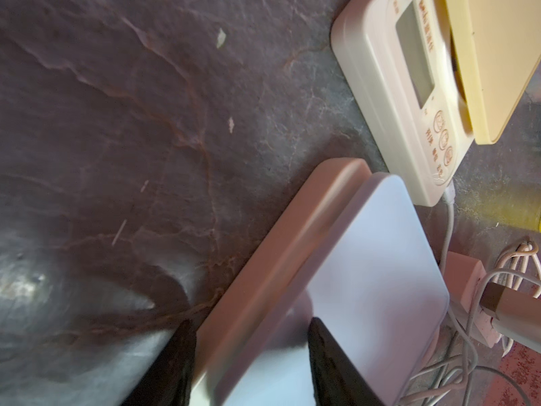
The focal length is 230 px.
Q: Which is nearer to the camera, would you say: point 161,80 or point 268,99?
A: point 161,80
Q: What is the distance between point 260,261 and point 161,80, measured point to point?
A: 0.078 meters
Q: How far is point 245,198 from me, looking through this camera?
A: 0.104 meters
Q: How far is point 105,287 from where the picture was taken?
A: 0.078 meters
